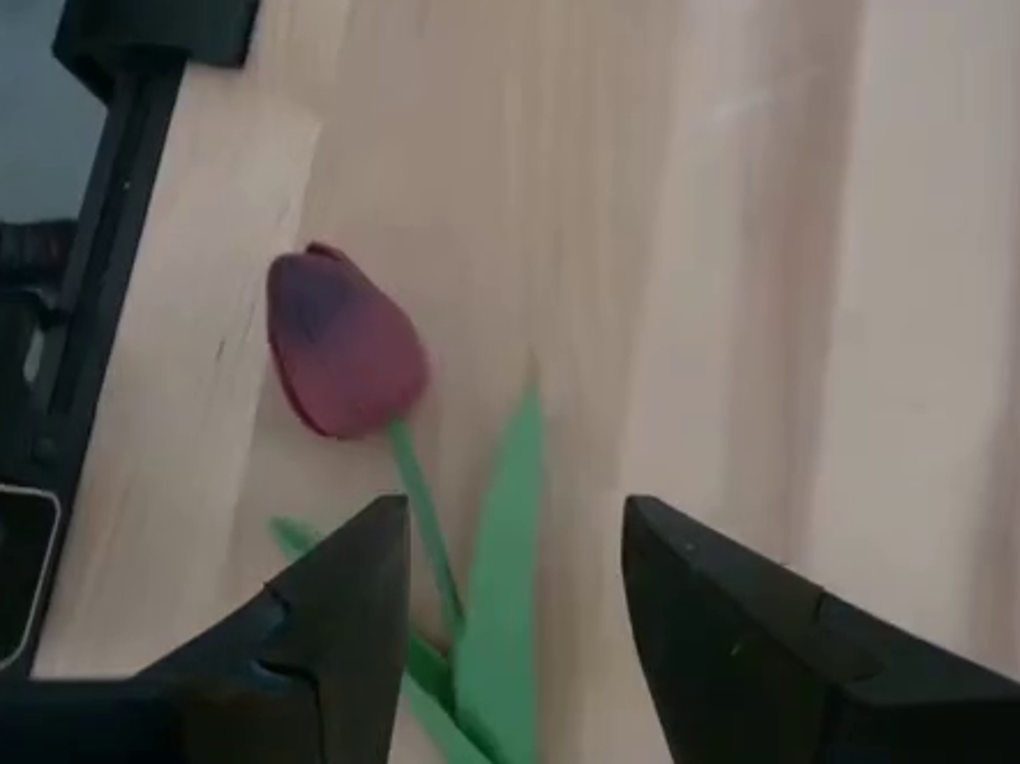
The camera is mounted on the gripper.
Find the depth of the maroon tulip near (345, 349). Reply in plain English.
Roughly 16.6cm from the viewpoint.
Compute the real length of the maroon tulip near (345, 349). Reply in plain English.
4.4cm, roughly.
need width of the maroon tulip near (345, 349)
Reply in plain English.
3.1cm
